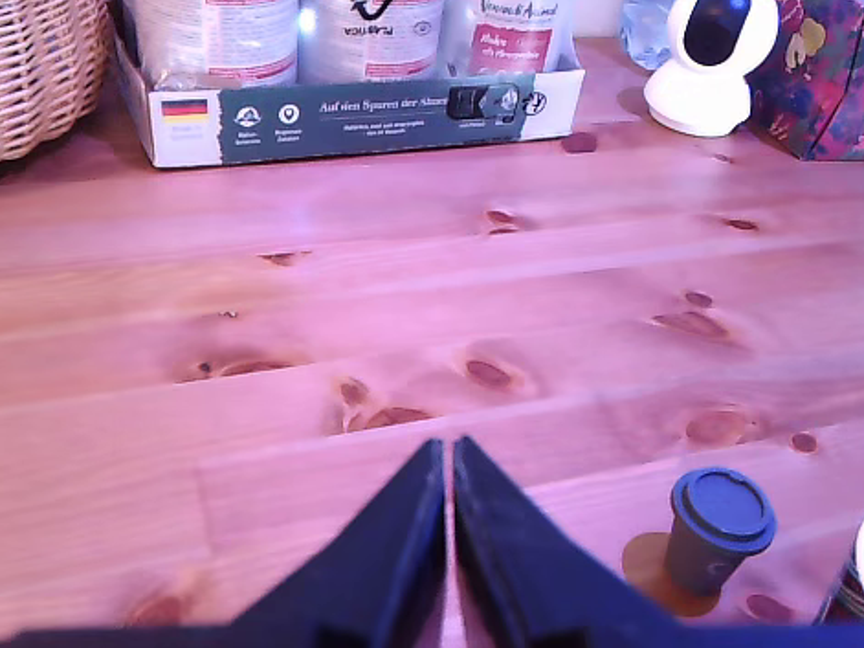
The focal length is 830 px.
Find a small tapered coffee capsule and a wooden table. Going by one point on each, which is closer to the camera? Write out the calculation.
Small tapered coffee capsule: at (716, 531), depth ≈ 29.5 cm
Wooden table: at (369, 292), depth ≈ 44.6 cm
Compare the depths: 29.5 < 44.6
Answer: small tapered coffee capsule
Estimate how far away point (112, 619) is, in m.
0.284
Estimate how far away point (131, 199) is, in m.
0.489
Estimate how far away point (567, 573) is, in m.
0.088
